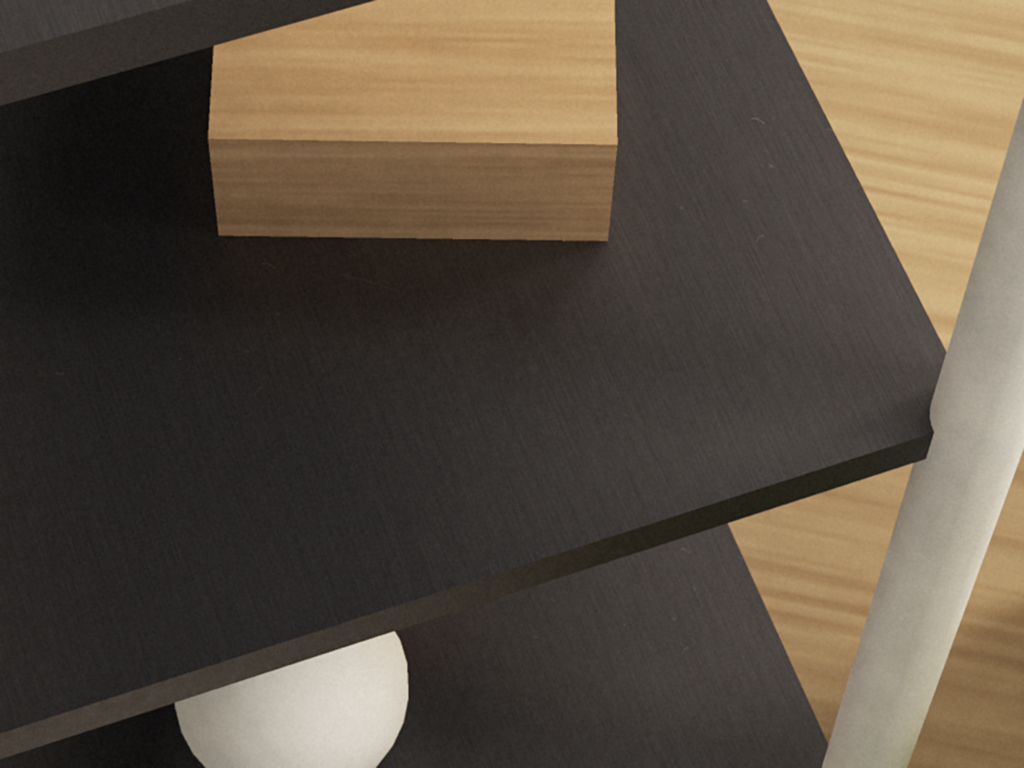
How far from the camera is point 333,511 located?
567 mm

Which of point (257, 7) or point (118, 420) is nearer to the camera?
point (257, 7)

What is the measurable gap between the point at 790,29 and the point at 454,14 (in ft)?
1.039

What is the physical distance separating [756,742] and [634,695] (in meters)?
0.033

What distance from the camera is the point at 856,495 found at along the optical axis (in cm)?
80.7

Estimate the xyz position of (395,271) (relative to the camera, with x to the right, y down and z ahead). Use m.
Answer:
(-0.023, -0.022, 0.594)

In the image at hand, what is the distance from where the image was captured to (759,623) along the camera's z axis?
775 mm

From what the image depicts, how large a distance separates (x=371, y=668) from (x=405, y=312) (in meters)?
0.149

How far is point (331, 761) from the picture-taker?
710mm

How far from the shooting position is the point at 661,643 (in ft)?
2.531

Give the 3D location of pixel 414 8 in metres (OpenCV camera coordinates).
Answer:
(-0.019, -0.073, 0.584)

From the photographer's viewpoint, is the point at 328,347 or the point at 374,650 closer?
the point at 328,347

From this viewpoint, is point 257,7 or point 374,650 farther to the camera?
point 374,650

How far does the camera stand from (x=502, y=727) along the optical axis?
75.9 centimetres

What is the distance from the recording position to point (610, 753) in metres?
0.756

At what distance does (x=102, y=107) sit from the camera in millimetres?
612

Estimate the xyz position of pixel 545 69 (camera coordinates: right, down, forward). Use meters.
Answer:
(0.006, -0.061, 0.577)

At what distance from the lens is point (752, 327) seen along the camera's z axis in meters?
0.589

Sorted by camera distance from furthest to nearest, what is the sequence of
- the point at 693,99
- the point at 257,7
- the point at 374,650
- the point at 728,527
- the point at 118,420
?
the point at 728,527 → the point at 374,650 → the point at 693,99 → the point at 118,420 → the point at 257,7

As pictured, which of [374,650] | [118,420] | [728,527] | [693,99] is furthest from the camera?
[728,527]

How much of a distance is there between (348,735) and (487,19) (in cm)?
20.2

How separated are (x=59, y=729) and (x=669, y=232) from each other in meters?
0.157

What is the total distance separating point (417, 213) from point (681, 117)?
62mm
